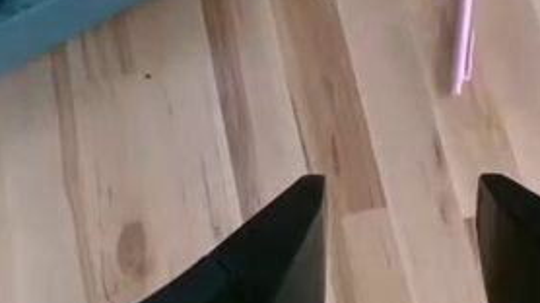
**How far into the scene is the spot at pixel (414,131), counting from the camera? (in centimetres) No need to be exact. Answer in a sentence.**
The spot at pixel (414,131) lies at roughly 40cm from the camera.

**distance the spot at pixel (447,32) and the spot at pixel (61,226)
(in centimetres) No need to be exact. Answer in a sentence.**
The actual distance between the spot at pixel (447,32) and the spot at pixel (61,226) is close to 27cm.

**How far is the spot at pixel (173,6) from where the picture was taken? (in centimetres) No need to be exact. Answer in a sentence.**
In this image, the depth of the spot at pixel (173,6) is roughly 42cm.

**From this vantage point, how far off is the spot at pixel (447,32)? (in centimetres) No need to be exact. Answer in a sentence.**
The depth of the spot at pixel (447,32) is 42cm.

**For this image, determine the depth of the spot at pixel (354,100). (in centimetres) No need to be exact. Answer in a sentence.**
In this image, the depth of the spot at pixel (354,100) is roughly 41cm.

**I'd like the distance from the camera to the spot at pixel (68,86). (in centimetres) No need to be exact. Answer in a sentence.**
The distance from the camera to the spot at pixel (68,86) is 41cm.

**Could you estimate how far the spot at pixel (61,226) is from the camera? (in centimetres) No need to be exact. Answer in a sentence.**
From the viewpoint of this photo, the spot at pixel (61,226) is 40cm away.

